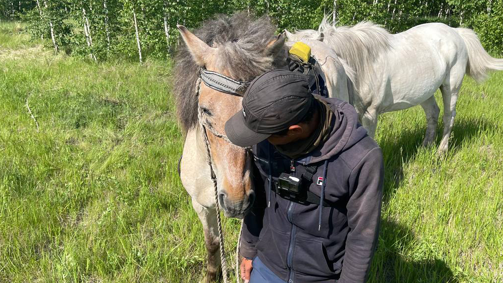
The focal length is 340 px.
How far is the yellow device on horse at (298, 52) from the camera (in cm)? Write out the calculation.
Endpoints: (291, 45), (310, 57)
Real size ~ 15.3 cm
Size in the image = sqrt((310 - 291)**2 + (57 - 45)**2) = 22 px
Distance = focal length * real size / size in the image = 340 * 15.3 / 22 = 236.5 cm
